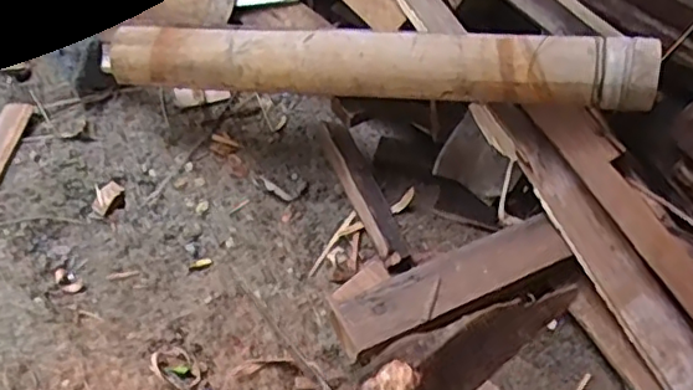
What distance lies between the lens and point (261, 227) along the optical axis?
751mm

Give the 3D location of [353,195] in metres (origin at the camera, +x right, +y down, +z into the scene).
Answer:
(0.007, 0.001, 0.752)

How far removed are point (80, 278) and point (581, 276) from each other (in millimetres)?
510

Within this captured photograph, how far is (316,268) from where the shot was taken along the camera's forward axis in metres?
0.733

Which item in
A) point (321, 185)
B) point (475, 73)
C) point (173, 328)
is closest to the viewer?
point (475, 73)

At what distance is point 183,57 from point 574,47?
0.376 m

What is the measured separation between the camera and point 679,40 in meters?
0.649

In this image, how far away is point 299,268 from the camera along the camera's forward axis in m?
0.733

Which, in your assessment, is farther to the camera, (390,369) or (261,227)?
(261,227)

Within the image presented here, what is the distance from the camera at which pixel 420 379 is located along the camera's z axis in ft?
1.668

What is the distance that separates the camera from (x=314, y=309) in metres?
0.710

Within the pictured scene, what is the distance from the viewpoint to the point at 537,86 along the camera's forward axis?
0.625 meters

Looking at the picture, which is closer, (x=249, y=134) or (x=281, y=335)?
(x=281, y=335)

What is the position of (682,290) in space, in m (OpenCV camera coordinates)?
(0.300, 0.085, 0.625)

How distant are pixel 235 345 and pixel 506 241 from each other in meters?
0.284

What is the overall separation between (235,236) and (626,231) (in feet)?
1.281

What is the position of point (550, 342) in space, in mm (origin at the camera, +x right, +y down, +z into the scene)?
(204, 147, 696)

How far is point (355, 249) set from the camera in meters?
0.741

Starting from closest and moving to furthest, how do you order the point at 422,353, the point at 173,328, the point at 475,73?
the point at 422,353, the point at 475,73, the point at 173,328

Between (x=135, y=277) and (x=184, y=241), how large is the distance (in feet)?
0.201

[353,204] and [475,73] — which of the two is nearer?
[475,73]

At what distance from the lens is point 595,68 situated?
2.004 feet

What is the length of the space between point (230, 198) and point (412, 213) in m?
0.200
